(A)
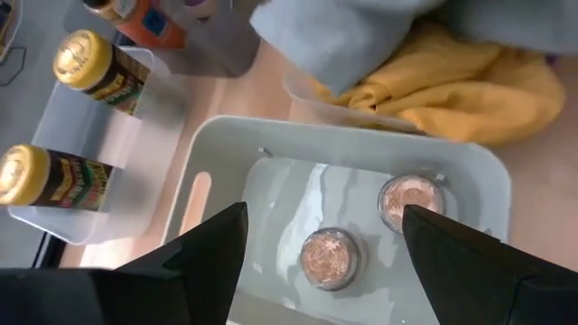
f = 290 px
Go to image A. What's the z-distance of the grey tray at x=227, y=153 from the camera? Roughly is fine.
24 cm

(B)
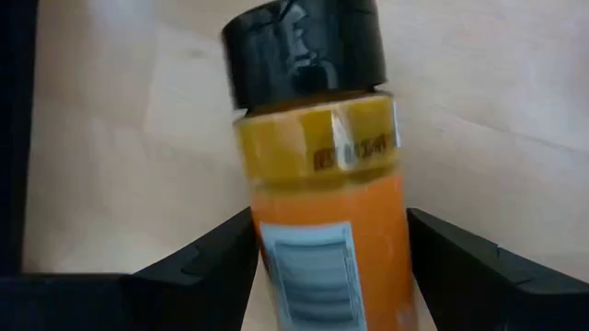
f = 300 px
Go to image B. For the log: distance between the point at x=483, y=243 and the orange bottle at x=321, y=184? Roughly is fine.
4 cm

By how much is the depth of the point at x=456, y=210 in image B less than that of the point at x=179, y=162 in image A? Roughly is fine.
21 cm

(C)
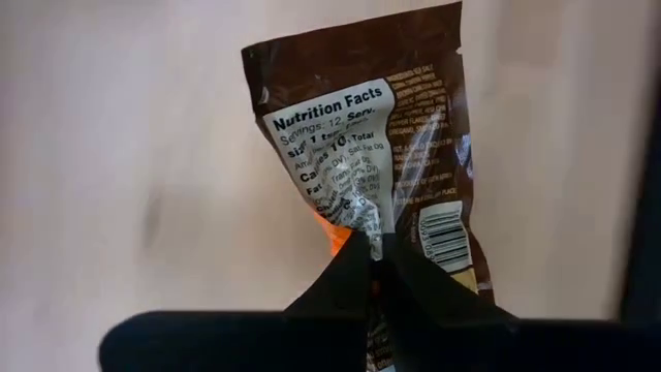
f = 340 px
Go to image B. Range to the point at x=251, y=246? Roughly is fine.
9 cm

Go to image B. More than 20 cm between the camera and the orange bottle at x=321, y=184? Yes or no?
No

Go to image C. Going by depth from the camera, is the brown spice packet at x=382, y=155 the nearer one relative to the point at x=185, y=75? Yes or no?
Yes

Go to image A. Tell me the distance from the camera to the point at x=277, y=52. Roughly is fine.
31 cm

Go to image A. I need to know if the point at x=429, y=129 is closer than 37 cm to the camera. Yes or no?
Yes

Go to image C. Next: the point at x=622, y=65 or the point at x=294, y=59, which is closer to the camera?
The point at x=294, y=59

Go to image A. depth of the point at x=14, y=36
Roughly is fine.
214 cm

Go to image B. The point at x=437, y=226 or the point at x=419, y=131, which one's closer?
The point at x=437, y=226

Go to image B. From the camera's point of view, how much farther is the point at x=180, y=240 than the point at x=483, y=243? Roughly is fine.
7 cm

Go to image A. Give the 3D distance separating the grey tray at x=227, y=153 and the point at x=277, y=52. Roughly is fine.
13 cm

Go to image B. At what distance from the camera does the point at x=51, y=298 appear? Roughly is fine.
4 cm

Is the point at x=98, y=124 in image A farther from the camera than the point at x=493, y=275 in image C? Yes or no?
Yes

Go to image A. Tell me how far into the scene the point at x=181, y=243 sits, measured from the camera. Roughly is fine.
7 cm

